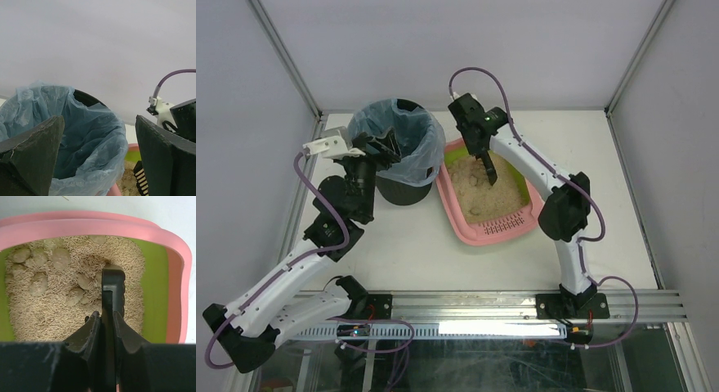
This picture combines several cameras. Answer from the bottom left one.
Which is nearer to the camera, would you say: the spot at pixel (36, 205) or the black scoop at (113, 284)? The black scoop at (113, 284).
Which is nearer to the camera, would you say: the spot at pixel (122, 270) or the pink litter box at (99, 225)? The pink litter box at (99, 225).
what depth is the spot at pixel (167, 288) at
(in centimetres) About 23.7 centimetres.
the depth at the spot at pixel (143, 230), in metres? About 0.162 metres.
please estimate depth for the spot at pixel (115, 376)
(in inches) About 3.3 inches.
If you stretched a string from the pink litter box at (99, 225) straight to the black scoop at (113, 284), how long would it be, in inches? About 2.4 inches.
